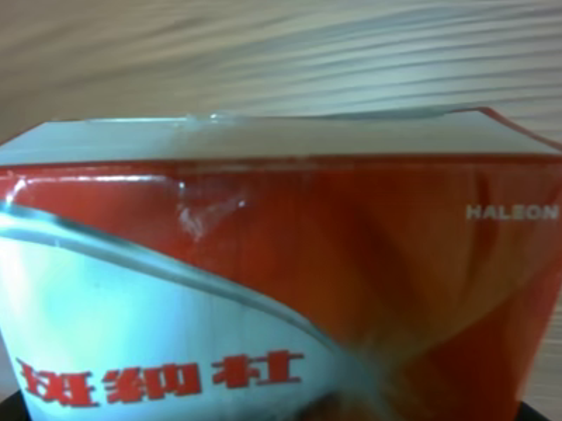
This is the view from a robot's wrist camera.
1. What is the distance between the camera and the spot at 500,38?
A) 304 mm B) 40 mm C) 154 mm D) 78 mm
A
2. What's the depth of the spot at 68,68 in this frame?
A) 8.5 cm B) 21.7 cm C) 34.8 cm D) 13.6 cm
C
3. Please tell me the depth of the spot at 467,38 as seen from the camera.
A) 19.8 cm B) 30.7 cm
B
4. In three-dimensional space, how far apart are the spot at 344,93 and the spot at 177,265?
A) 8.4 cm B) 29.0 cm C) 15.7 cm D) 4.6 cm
B
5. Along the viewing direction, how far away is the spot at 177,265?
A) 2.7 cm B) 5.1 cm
B
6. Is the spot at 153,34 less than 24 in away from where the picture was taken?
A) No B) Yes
B
